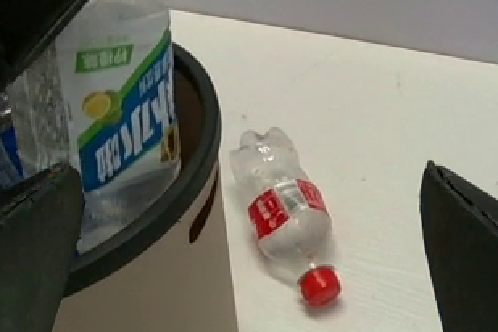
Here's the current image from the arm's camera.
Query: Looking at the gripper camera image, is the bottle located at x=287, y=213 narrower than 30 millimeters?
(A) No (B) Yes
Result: (A)
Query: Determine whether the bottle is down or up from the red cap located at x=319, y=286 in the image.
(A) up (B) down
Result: (A)
